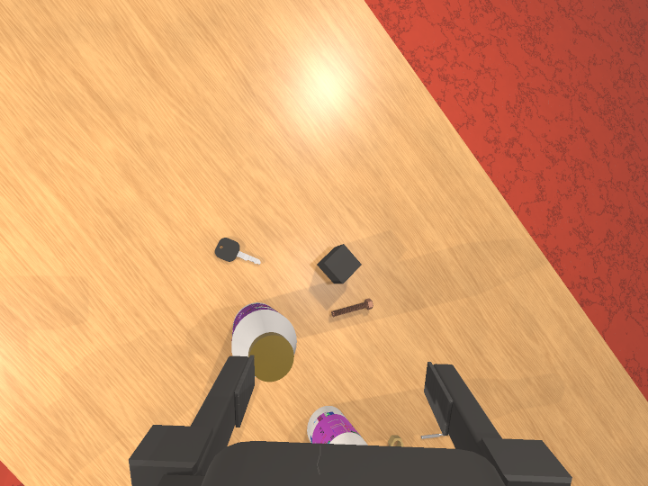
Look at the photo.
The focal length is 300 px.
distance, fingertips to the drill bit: 33.4 cm
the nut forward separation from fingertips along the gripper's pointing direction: 17.8 cm
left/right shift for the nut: 7.8 cm to the right
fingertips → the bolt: 22.9 cm
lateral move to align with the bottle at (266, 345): 4.7 cm to the left
